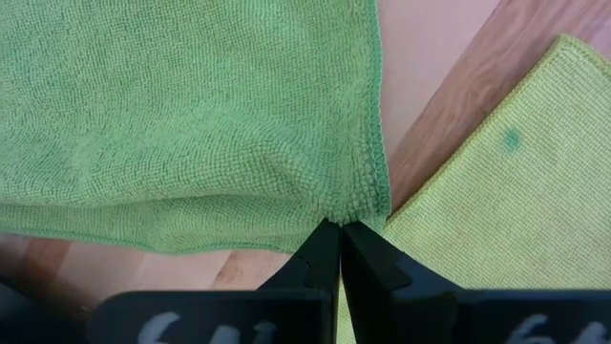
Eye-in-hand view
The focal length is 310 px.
how far away is point 203,105 from the camera in this shot
Answer in cm. Reply in plain English.

Along the camera's viewing axis, point 203,105 is 16.2 cm out.

Estimate the distance between the camera and point 138,132. Answer in cm. Reply in plain English.

The camera sees point 138,132 at a depth of 16.3 cm.

Checking: how far is point 200,158 from my camera right now? Answer in cm. Reply in plain English.

From the viewpoint of this photo, point 200,158 is 13.9 cm away.

